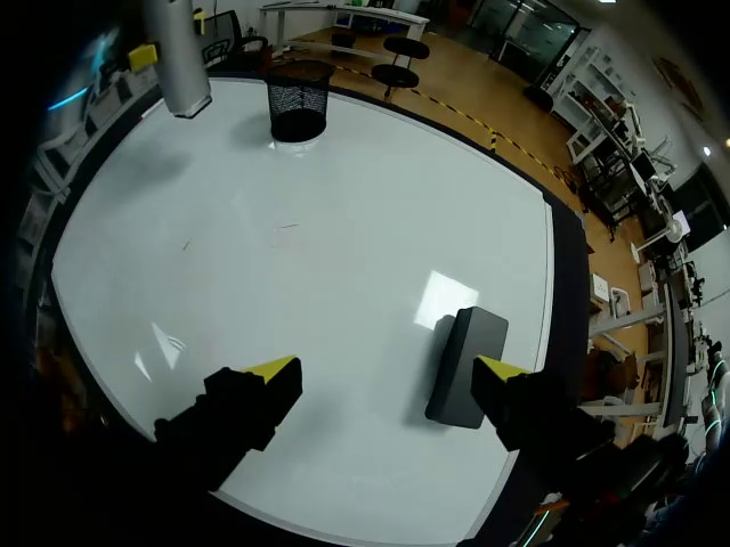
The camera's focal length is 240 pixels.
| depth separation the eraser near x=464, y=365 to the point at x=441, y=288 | 2.4 inches |
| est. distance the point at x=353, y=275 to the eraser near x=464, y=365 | 5.2 inches |
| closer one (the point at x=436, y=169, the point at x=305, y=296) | the point at x=305, y=296 |
